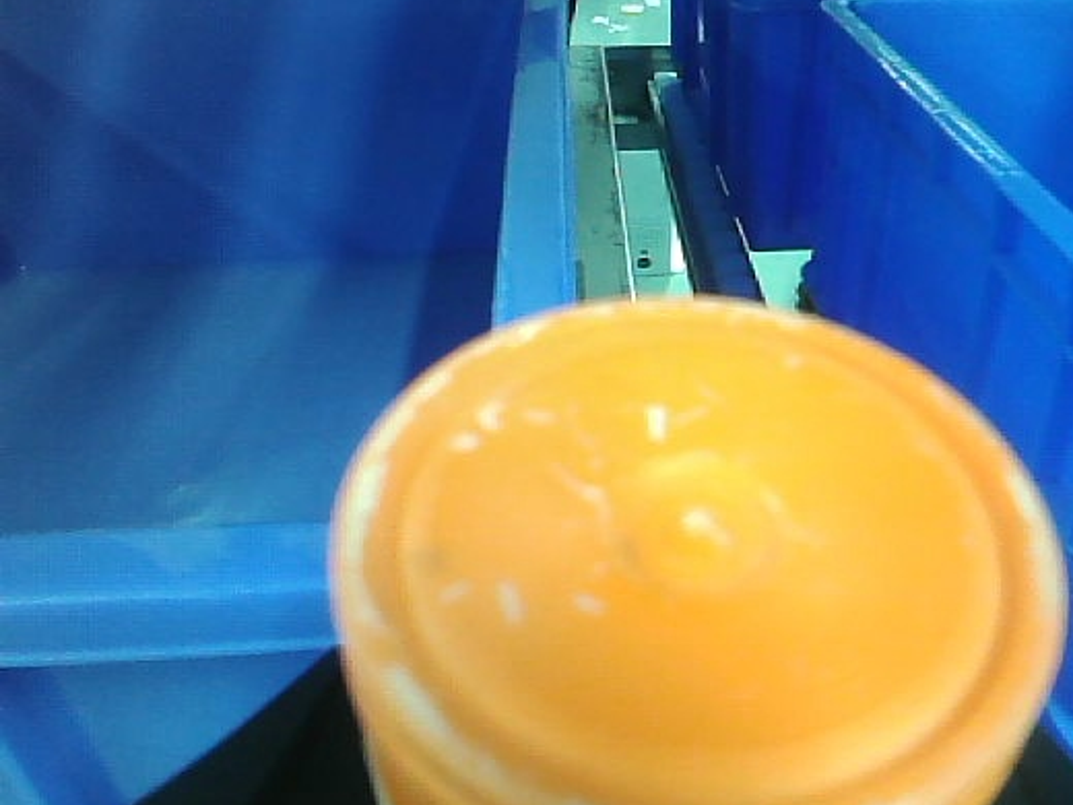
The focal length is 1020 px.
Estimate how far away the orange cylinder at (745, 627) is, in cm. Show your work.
Real span ~ 5.2 cm
Endpoints: (339, 627), (1063, 627)
Span in the image = 1063 - 339 = 724 px
Distance = focal length * real span / span in the image = 1020 * 5.2 / 724 = 7.3 cm
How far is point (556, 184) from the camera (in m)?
0.254
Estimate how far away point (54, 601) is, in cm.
16.6
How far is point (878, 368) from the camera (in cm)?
8.9
